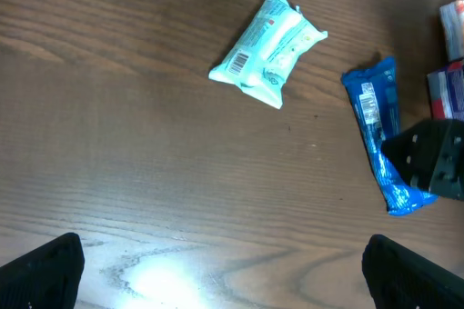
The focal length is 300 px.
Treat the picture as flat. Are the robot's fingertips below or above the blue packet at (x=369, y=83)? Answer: below
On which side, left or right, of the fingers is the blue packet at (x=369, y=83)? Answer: right
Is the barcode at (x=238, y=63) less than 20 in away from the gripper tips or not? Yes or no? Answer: yes
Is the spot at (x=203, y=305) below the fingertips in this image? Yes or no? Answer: yes
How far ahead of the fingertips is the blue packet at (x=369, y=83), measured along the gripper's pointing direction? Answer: 28.2 cm
